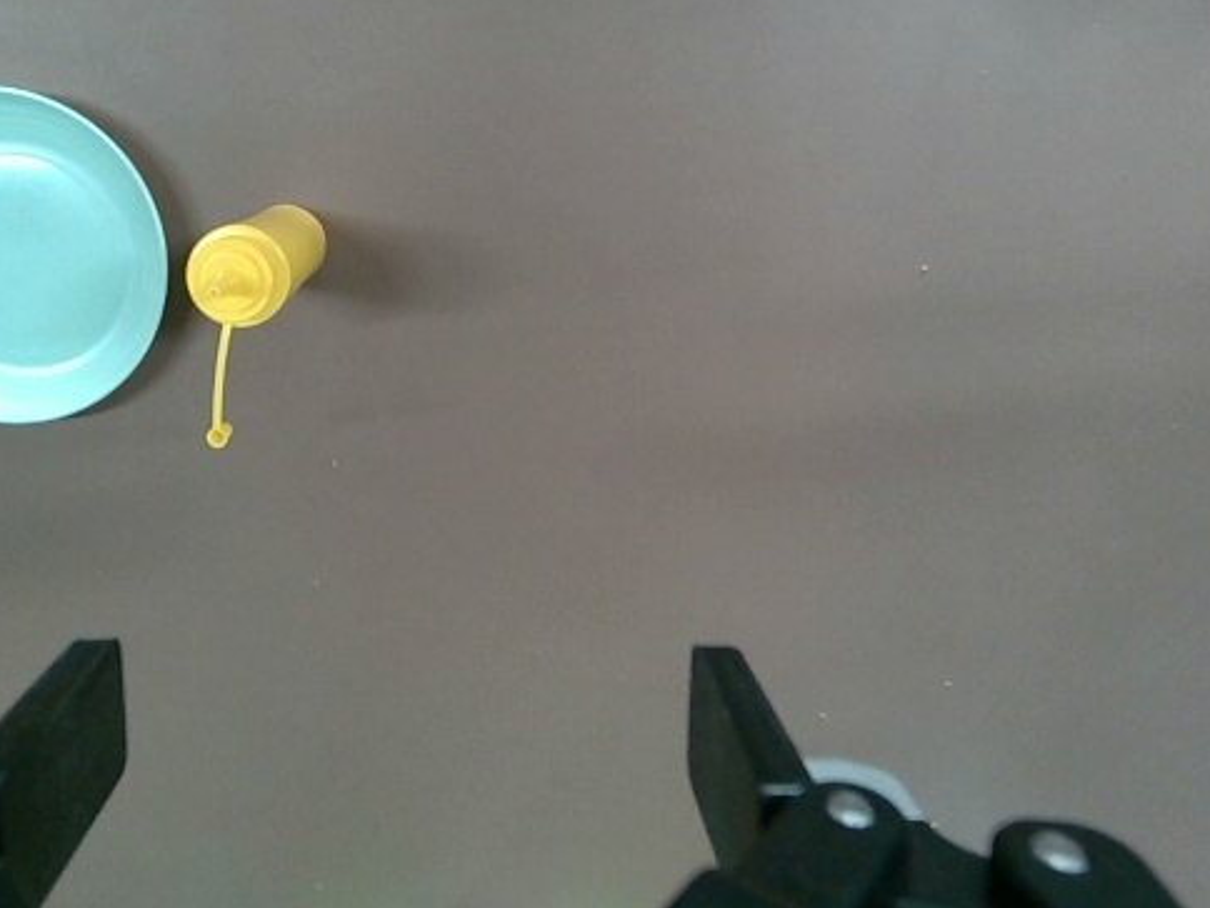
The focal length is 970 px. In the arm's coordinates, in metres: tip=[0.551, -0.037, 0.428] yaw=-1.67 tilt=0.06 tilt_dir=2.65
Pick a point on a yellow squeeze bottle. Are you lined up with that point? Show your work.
Yellow squeeze bottle: pixel (248, 266)
Where the gripper would land: (468, 295)
Error right in the picture ≈ -0.095 m
Error up in the picture ≈ 0.037 m
Picture right, in the arm's axes = (cos(yaw), sin(yaw)) = (cos(-1.67), sin(-1.67)) = (-0.099, -0.995)
Picture up, in the arm's axes = (-sin(yaw), cos(yaw)) = (0.995, -0.099)
Move = error right * picture right + error up * picture up = -0.095 * (-0.099, -0.995) + 0.037 * (0.995, -0.099) = (0.046, 0.091) m
Goal = tip + move = (0.551, -0.037) + (0.046, 0.091) = (0.597, 0.054) m
Length of the move = sqrt(0.046^2 + 0.091^2) = 0.102 m
Lined up (within 0.02 m)? 0.102 >= 0.02, so no
